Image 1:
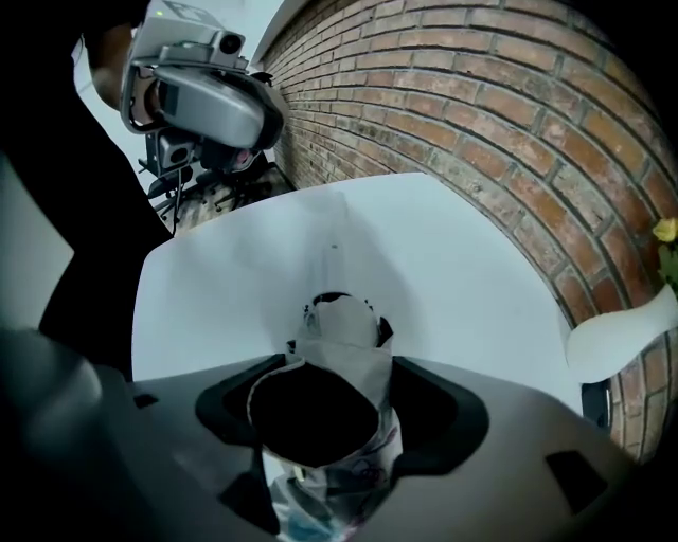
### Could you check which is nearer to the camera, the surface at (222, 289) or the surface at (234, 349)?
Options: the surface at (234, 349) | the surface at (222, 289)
the surface at (234, 349)

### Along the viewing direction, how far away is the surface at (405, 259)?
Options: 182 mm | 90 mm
182 mm

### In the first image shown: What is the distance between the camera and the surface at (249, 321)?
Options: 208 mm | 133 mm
133 mm

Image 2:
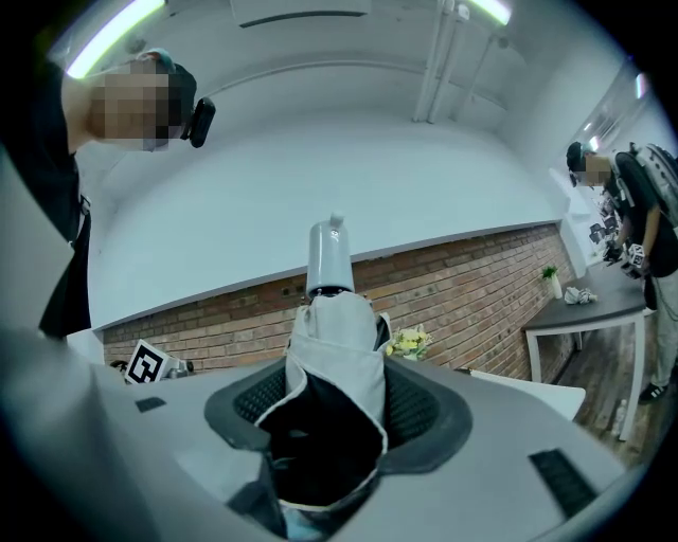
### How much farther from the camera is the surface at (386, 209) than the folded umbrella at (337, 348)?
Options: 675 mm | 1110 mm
675 mm

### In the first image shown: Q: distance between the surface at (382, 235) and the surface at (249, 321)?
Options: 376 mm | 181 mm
181 mm

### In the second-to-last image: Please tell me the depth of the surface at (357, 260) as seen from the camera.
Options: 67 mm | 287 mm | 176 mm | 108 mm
176 mm

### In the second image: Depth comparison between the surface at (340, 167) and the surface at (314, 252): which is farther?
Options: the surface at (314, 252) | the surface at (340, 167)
the surface at (340, 167)

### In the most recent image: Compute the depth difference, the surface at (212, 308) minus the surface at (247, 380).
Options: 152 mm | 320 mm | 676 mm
676 mm

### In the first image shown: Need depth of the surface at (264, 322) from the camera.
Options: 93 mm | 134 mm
134 mm

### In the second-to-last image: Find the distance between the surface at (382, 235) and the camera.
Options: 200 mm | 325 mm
200 mm

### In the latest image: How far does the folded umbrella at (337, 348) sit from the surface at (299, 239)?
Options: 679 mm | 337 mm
679 mm

